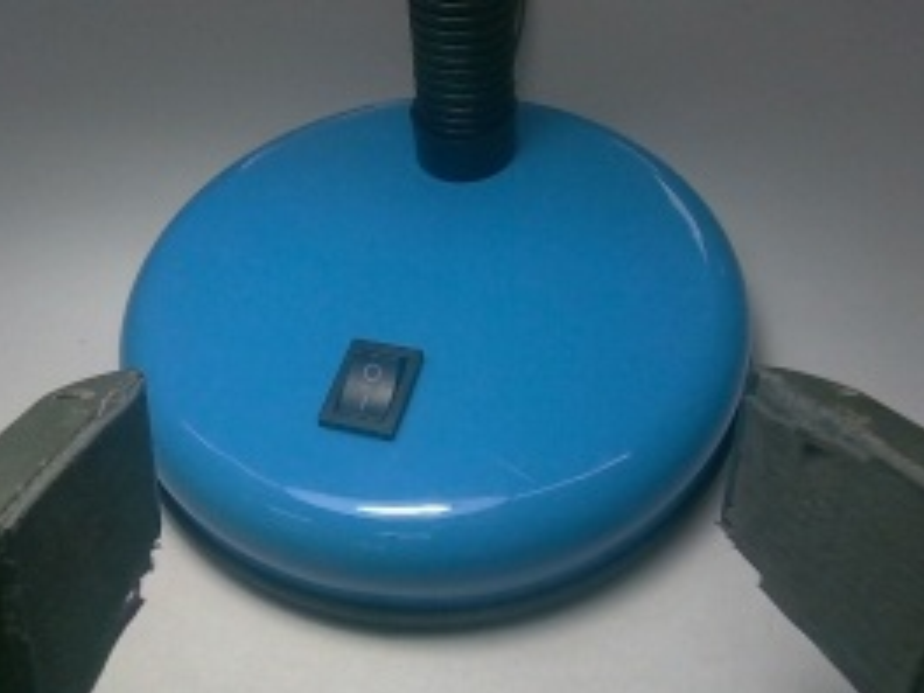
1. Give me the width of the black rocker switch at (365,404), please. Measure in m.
0.015 meters
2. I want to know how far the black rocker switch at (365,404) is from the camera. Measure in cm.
14.6 centimeters
